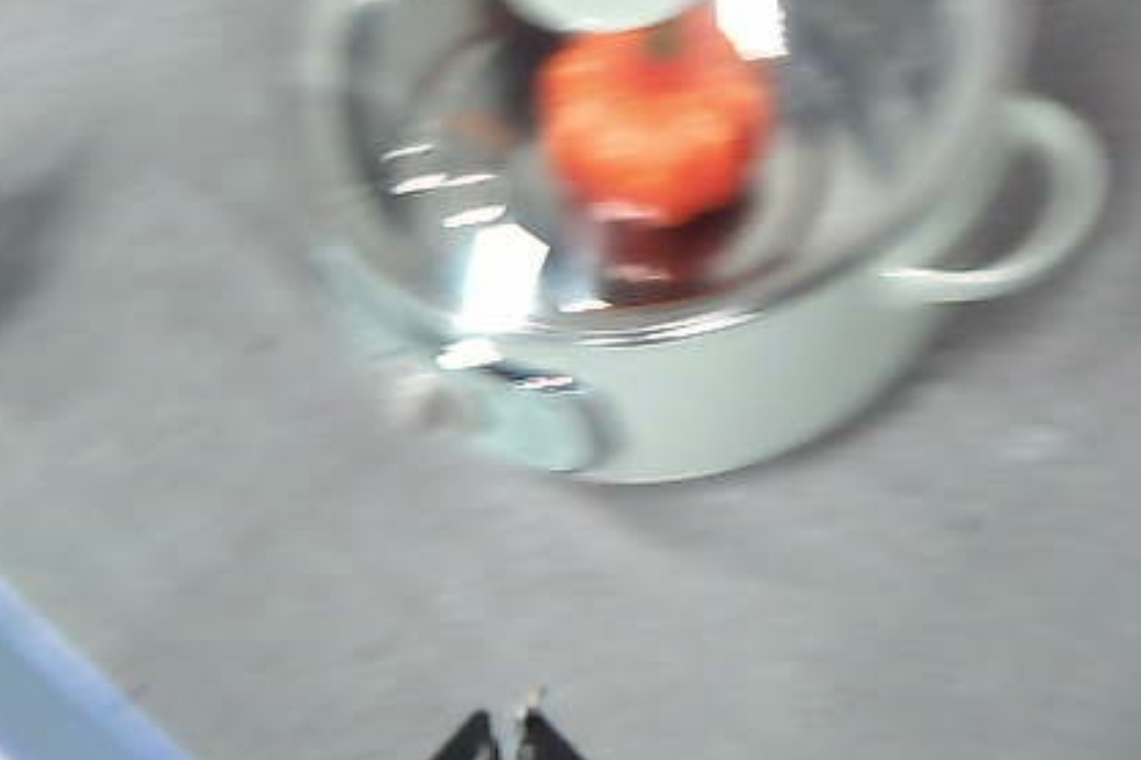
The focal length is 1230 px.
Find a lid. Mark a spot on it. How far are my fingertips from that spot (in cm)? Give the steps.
Where the fingertips would meet: at (504, 742), depth ≈ 13.4 cm
Lid: at (633, 91), depth ≈ 41.7 cm
Forward = object depth − fingertip depth = 41.7 − 13.4 = 28.3 cm
Right of the fingertips ≈ 4.3 cm
Down from the fingertips ≈ -16.6 cm
Straight-line distance = √(forward² + right² + down²) = √(28.3² + 4.3² + (-16.6)²) = 33.1 cm
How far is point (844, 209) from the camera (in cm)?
48.2
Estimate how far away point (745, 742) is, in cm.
45.0
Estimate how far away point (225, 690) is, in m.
0.490
